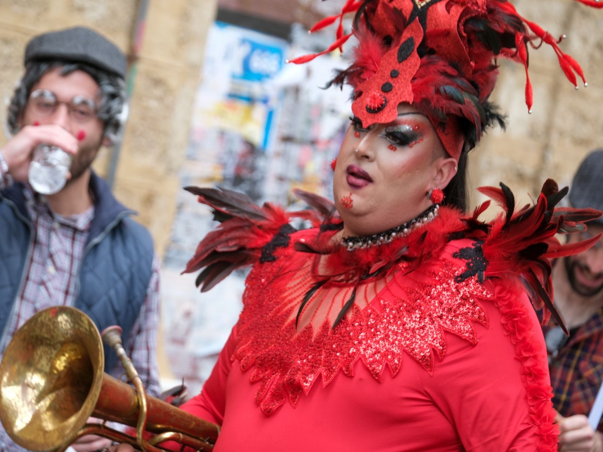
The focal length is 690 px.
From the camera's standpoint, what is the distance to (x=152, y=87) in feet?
14.2

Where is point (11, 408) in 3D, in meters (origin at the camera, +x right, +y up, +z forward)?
(-0.87, -0.54, 2.06)

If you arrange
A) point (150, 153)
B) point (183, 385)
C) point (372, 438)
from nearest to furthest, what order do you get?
point (372, 438) → point (183, 385) → point (150, 153)

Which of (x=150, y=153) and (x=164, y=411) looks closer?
(x=164, y=411)

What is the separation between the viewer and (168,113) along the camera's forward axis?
4359 millimetres

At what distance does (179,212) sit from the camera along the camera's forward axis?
4.48 m

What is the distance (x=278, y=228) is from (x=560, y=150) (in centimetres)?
327

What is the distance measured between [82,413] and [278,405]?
522mm

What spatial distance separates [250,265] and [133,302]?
752 mm

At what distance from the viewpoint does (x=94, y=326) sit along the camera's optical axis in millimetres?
1989

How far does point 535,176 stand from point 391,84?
3.36 metres

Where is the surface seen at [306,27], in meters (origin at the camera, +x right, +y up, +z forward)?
(0.04, 1.32, 4.62)

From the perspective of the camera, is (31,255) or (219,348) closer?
(31,255)

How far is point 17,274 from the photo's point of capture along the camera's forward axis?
9.04 ft

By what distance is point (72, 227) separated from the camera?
2970 millimetres

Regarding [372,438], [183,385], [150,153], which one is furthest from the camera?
[150,153]

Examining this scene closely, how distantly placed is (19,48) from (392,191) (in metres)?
3.02

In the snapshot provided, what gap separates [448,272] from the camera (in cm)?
184

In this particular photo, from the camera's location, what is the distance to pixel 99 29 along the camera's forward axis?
13.8 ft

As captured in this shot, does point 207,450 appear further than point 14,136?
No

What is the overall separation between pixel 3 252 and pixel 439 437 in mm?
1910

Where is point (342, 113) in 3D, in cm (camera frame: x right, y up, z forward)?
(28, 77, 473)

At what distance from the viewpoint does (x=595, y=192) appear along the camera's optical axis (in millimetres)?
3106
